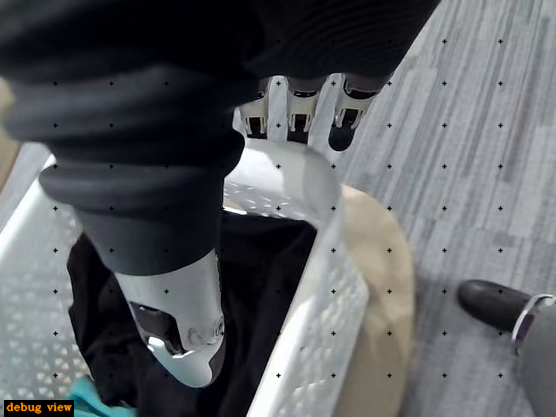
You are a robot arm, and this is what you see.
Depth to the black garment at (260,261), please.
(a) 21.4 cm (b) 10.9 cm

a

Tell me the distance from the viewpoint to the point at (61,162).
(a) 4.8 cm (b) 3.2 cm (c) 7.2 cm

a

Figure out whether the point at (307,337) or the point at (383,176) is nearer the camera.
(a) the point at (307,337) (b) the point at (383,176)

a

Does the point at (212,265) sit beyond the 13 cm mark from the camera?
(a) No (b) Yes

a

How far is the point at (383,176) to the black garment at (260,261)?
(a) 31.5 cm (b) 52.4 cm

b

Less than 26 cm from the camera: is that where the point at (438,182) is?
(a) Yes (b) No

b

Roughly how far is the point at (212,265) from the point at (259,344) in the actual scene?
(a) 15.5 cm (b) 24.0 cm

a

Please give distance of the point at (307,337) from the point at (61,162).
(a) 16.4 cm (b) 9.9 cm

b

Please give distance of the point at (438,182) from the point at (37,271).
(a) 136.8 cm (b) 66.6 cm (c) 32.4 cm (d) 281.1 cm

b

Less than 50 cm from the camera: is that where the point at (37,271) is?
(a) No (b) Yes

b

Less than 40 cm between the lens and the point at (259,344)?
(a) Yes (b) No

a

